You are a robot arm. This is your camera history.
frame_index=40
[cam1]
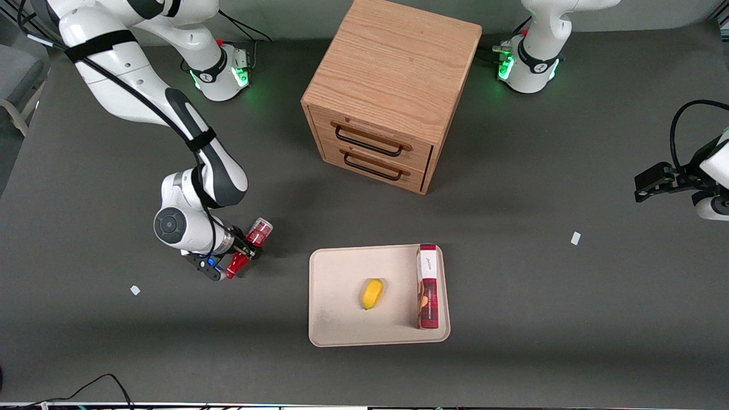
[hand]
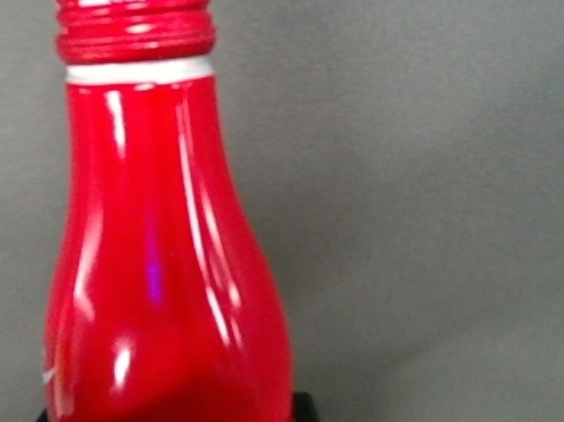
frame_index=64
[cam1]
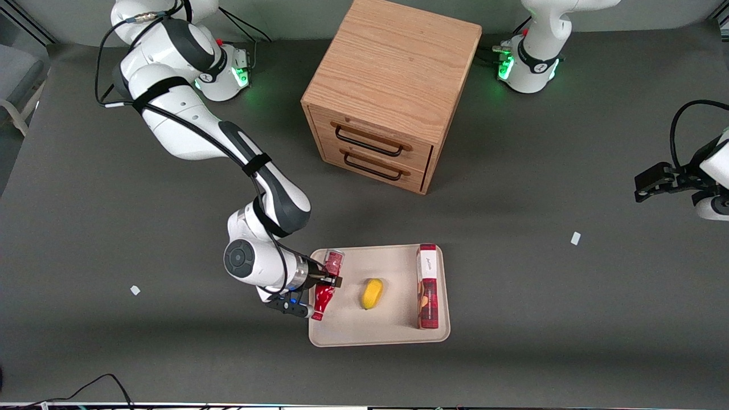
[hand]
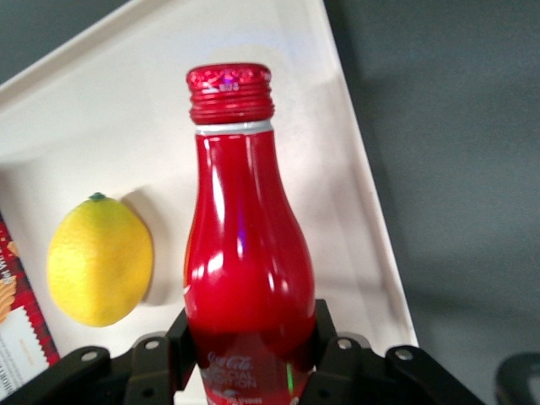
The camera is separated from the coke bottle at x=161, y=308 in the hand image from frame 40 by 10.8 cm.
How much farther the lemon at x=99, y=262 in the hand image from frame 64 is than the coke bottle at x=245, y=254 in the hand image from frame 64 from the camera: 6.6 cm.
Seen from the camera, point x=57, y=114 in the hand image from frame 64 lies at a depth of 21.9 cm.
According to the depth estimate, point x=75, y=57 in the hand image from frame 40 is 10.4 cm from the camera.
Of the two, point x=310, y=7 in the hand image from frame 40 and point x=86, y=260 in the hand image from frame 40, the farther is point x=310, y=7 in the hand image from frame 40.
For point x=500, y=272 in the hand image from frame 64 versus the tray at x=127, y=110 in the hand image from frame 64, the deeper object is the tray at x=127, y=110 in the hand image from frame 64.
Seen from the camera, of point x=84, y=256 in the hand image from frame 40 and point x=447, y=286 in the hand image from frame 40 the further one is point x=447, y=286 in the hand image from frame 40.
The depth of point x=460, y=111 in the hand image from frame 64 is 14.5 cm.
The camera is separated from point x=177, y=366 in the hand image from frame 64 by 11.4 cm.
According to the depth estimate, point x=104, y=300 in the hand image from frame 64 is 18.2 cm from the camera.
